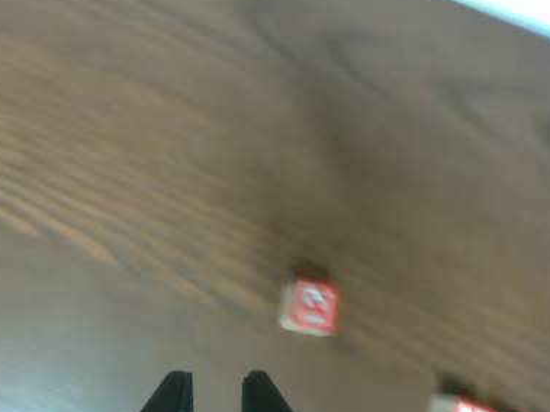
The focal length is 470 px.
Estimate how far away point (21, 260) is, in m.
0.33
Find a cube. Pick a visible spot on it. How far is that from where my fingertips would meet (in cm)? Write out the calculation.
Where the fingertips would meet: at (208, 395), depth ≈ 9.5 cm
Cube: at (308, 316), depth ≈ 31.4 cm
Ahead = object depth - fingertip depth = 31.4 - 9.5 = 21.9 cm
Right of the fingertips ≈ 6.4 cm
Down from the fingertips ≈ 2.5 cm
Straight-line distance = √(ahead² + right² + down²) = √(21.9² + 6.4² + 2.5²) = 23.0 cm
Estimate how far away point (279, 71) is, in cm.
39.6
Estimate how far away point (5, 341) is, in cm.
31.8
